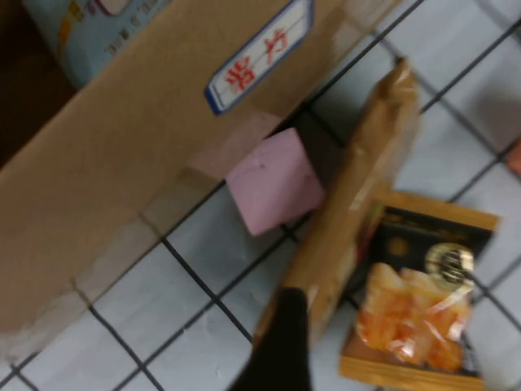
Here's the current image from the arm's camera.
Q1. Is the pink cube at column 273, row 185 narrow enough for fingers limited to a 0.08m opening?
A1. Yes

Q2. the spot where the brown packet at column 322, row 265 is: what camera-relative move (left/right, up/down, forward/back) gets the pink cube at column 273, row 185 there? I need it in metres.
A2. 0.015m to the right, then 0.029m down, then 0.038m back

